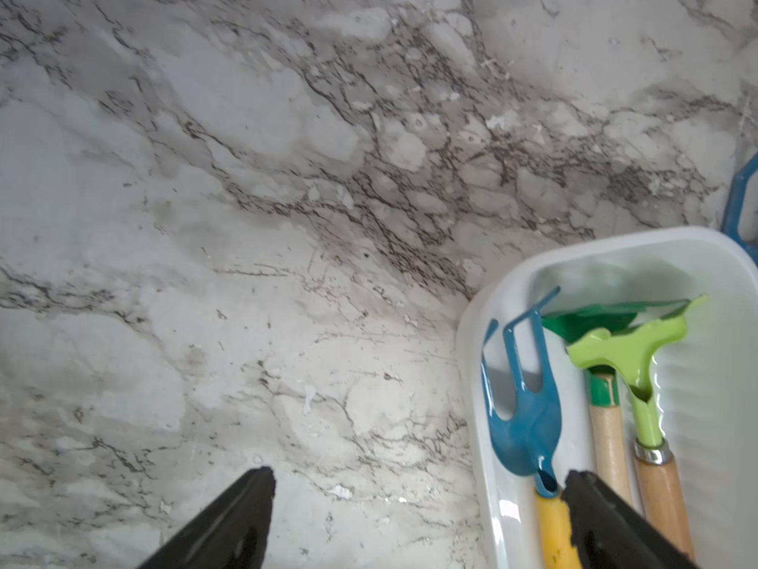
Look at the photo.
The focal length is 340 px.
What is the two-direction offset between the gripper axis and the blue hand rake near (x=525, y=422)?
Right by 62 mm, down by 60 mm

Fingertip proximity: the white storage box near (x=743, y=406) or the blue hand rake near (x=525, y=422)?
The blue hand rake

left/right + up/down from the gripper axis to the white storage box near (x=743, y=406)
Right by 186 mm, down by 51 mm

